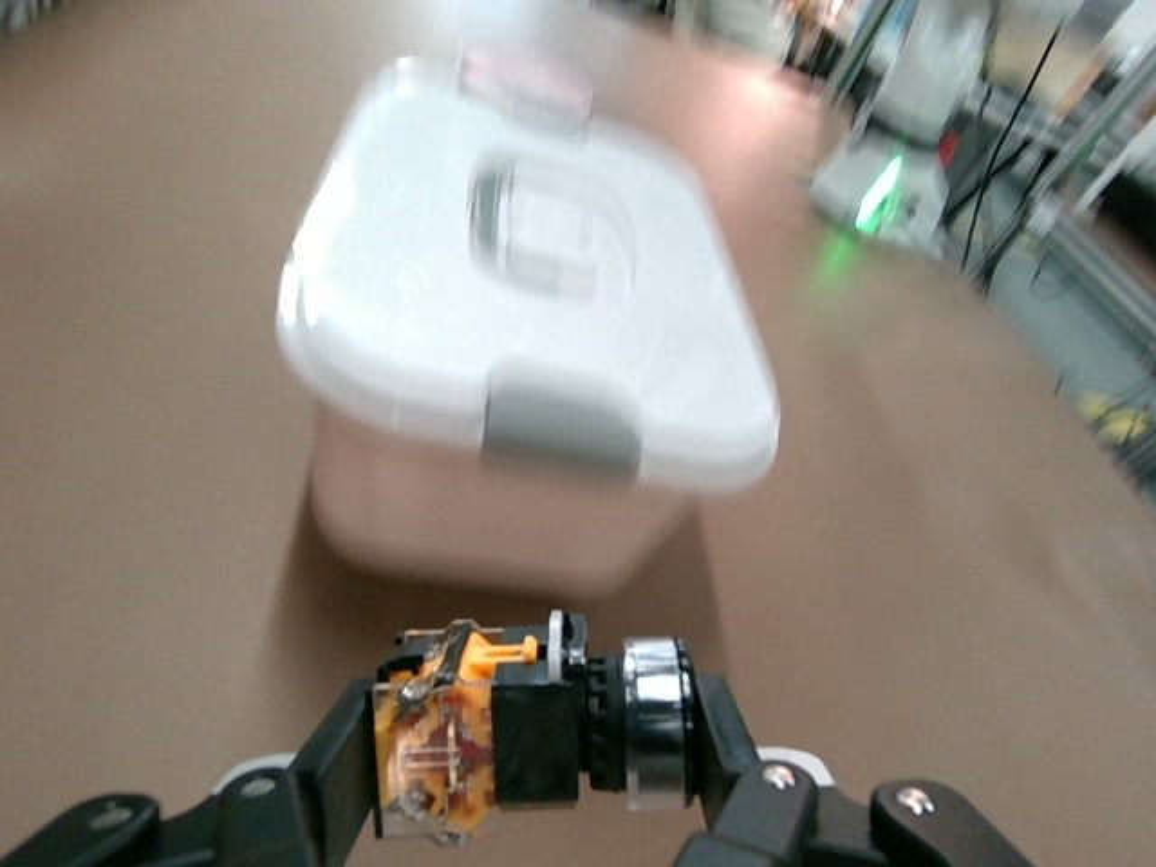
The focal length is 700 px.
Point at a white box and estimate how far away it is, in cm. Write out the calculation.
Pixel: (508, 280)
Edges: (282, 275), (775, 439)
Apparent span = sqrt((775 - 282)**2 + (439 - 275)**2) = 520 px
Real span ~ 23.4 cm
Distance from the camera = focal length * real span / apparent span = 700 * 23.4 / 520 = 31.5 cm
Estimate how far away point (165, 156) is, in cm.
57.8
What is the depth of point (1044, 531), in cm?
64.3
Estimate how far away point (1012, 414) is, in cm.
79.1
